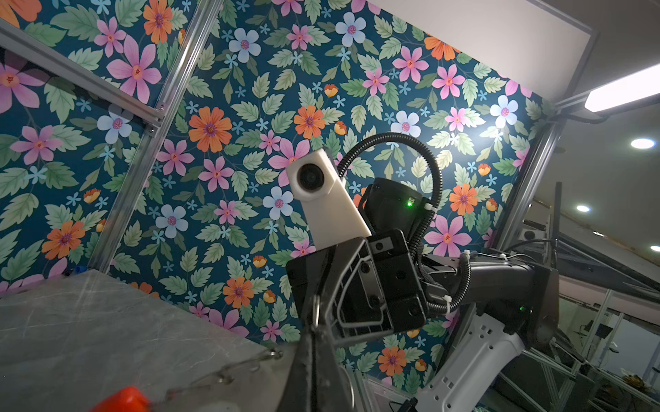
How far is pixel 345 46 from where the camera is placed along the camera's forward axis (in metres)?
0.656

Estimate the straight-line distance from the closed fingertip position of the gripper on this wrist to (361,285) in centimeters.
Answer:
7.7

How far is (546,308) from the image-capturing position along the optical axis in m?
0.344

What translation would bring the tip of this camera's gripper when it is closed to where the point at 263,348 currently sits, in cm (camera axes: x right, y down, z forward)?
(-13.6, 29.0, 50.6)

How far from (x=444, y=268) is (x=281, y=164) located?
495mm

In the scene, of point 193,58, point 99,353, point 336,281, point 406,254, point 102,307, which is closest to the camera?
point 336,281

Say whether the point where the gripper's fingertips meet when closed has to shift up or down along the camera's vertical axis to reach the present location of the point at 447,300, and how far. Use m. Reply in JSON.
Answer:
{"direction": "down", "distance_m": 0.043}

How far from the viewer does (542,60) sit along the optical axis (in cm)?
70.5

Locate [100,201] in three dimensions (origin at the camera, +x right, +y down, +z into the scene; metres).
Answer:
(-0.526, -0.017, 0.564)

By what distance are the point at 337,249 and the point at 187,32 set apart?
0.719 meters

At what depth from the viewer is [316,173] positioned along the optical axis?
0.190 meters

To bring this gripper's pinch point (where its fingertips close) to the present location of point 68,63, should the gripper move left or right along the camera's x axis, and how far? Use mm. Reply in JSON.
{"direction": "left", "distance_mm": 391}

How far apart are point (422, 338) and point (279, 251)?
50.2cm

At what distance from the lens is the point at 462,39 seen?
685 mm

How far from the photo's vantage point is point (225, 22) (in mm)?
638

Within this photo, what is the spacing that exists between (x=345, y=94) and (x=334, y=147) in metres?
0.146

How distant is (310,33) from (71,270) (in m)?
0.837

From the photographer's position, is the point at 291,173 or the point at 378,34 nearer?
the point at 291,173

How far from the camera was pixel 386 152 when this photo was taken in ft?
2.209

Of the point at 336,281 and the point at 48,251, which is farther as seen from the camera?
the point at 48,251

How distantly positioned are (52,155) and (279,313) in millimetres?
592

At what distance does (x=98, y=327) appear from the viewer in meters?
0.440

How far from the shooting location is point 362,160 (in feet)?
2.199

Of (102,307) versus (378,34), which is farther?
(378,34)

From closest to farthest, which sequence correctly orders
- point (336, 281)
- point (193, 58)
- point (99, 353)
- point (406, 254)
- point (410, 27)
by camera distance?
point (336, 281)
point (406, 254)
point (99, 353)
point (193, 58)
point (410, 27)

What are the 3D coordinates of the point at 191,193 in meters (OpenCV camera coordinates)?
(-0.350, -0.040, 0.649)

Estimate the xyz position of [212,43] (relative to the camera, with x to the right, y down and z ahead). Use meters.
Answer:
(-0.285, -0.429, 0.637)
